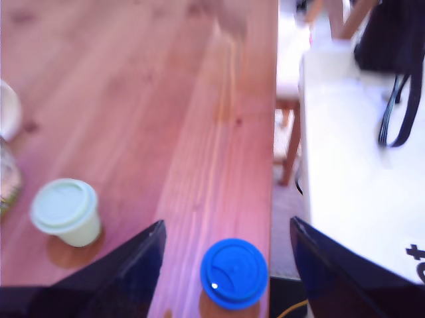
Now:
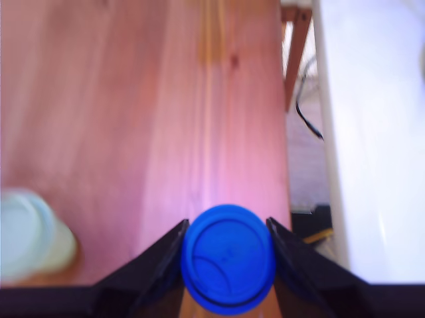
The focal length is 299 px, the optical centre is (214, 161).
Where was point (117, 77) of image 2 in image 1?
[151, 122]
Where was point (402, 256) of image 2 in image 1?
hidden
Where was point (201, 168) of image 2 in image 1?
[204, 190]
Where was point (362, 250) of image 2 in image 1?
hidden
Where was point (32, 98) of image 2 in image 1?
[87, 128]
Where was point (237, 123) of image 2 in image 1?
[235, 163]
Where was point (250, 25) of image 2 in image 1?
[252, 100]
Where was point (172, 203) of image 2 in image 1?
[179, 212]
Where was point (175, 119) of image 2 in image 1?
[190, 155]
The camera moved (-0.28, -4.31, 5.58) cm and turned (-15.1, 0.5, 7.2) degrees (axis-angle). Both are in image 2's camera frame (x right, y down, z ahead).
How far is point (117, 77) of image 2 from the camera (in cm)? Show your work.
In image 1: (151, 122)
Lens distortion: small
Without the rotation = (151, 122) rotated by (15.1, -0.5, -7.2) degrees = (134, 46)
Parallax in y = 46 - 77 = -31 px
Pixels from centre = 46 - 161 = -115 px
Depth = (focal length * move down - pixels from centre * move ahead) / parallax = (299 * (-4.31) - (-115) * 5.58) / (-31) = (-1288.69 - (-641.7)) / (-31) = -646.99 / (-31) = 20.9 cm
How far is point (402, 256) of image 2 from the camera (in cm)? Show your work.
In image 1: hidden, so can't triangulate
Depth by eye: about 15.1 cm
